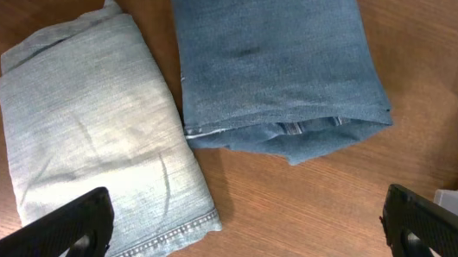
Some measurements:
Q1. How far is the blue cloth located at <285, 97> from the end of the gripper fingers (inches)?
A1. 6.4 inches

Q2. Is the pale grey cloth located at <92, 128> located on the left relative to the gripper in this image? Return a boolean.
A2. true

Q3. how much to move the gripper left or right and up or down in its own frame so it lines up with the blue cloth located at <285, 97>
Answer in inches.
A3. right 1.2 inches; down 1.3 inches

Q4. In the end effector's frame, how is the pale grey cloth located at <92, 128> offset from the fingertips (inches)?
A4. left 5.9 inches; down 2.6 inches; forward 6.1 inches

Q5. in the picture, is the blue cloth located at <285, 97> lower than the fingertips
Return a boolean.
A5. false

